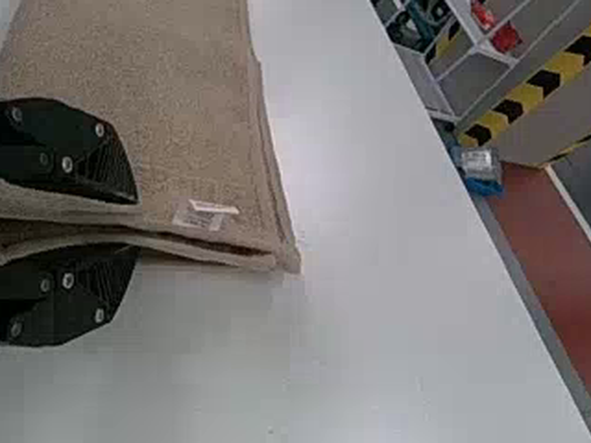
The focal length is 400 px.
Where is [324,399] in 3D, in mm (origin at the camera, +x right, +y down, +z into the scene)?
(17, 106, 239)

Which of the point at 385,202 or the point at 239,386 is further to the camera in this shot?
the point at 385,202

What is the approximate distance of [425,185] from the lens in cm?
40.7

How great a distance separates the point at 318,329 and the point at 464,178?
2.006 meters

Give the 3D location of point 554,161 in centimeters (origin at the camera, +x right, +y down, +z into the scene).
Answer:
(181.7, -42.2, 289.5)

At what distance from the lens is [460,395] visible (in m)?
0.292

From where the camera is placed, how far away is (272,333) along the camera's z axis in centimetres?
24.4

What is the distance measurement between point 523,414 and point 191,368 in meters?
0.259

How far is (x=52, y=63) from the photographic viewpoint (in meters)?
0.236

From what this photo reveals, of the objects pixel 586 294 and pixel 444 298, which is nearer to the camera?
pixel 444 298

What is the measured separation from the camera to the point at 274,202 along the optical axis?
0.897 ft

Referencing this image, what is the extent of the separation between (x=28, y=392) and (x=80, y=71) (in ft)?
0.609

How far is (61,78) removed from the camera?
0.769 feet

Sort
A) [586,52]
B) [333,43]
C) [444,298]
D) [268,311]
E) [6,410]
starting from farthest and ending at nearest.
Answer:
1. [586,52]
2. [333,43]
3. [444,298]
4. [268,311]
5. [6,410]

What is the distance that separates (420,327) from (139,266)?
20.7 cm

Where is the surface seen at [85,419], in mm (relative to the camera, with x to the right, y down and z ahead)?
(-95, 90, 176)

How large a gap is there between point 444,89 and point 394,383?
247.0 centimetres

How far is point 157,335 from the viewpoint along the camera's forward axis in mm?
210

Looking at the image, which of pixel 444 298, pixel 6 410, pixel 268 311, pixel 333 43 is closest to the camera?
pixel 6 410

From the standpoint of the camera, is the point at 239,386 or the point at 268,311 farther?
the point at 268,311

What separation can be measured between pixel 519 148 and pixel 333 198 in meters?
2.477

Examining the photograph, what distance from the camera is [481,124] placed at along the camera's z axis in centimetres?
221.5

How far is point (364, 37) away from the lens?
0.515 metres
